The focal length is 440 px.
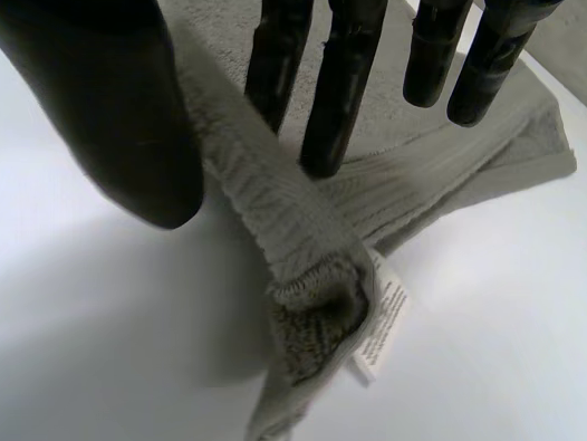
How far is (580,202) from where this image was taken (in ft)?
1.50

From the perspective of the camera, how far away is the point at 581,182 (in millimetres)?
481

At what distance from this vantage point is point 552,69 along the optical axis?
61.3 cm

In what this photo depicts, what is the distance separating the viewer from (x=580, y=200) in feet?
1.51

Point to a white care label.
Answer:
(384, 320)

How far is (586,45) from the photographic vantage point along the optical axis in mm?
581
